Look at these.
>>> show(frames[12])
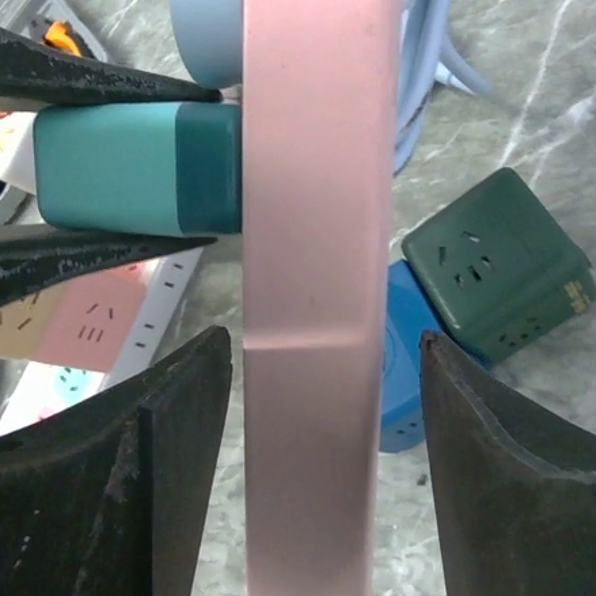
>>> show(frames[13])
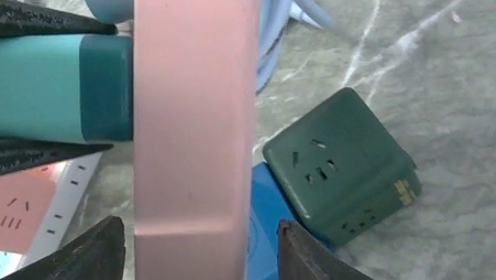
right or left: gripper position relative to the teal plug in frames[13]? right
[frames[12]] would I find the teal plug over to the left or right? left
